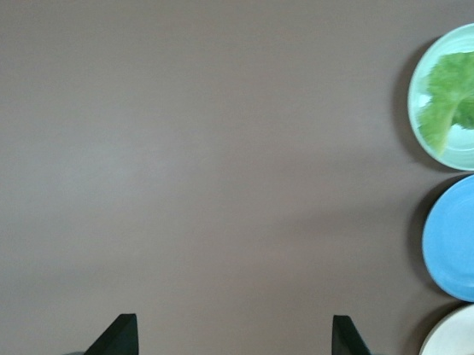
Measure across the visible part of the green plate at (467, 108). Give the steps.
True size ≈ 19.4 cm
Endpoints: (467, 25), (467, 170)
Apparent size = 170 - 25 = 145 px
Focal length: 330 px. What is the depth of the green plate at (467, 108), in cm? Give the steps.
Depth = focal length · true size / apparent size = 330 · 19.4 / 145 = 44.2 cm
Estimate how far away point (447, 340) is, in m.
0.519
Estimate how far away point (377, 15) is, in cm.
45.7
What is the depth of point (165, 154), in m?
0.472
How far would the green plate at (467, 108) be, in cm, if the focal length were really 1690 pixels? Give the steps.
Depth = focal length · true size / apparent size = 1690 · 19.4 / 145 = 226.1 cm
